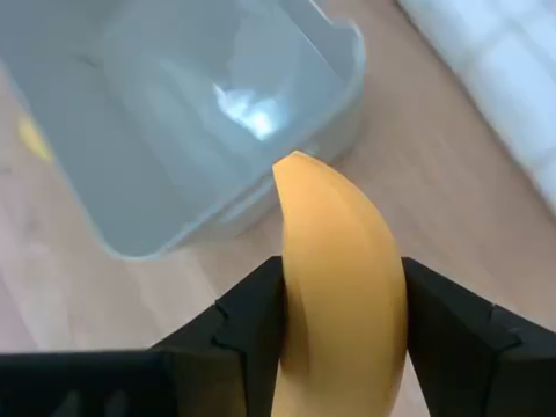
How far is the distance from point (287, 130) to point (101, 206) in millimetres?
112

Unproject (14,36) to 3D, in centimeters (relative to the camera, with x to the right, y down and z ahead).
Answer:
(-14.5, -9.5, 22.0)

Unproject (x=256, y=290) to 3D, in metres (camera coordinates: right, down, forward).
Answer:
(-0.005, 0.018, 0.083)

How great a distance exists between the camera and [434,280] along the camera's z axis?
0.09 metres

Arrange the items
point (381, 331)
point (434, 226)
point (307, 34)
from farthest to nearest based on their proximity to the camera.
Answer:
point (307, 34) > point (434, 226) > point (381, 331)

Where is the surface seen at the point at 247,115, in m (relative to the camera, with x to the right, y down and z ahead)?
(-0.019, -0.059, 0.240)

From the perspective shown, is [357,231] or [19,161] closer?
[357,231]

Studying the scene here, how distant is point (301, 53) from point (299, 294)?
0.18 m

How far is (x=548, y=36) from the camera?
175mm

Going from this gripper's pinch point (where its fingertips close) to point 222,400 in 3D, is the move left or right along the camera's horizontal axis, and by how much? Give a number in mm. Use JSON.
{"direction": "left", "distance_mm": 27}

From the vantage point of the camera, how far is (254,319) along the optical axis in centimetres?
7.0

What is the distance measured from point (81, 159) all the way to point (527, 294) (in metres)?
0.24

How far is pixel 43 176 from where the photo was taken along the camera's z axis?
0.955 feet

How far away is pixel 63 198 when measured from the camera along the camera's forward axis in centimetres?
28.4

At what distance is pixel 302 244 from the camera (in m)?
0.09

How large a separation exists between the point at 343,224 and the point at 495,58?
0.14 m

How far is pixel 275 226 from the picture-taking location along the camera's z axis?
230mm

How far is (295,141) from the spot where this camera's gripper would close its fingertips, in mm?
61

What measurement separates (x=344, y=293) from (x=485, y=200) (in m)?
0.14

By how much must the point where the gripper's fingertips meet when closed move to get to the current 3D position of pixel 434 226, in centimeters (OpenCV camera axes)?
(6.7, -1.0, 9.2)

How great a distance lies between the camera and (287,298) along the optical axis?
93 mm

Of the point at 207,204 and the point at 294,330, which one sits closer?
the point at 294,330

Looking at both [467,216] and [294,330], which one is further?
[467,216]

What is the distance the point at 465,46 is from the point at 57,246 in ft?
0.96

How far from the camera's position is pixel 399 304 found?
0.09m

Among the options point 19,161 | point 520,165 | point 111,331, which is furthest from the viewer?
point 19,161

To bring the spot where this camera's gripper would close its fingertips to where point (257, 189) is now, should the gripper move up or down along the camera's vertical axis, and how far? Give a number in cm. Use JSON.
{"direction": "up", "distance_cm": 2.8}
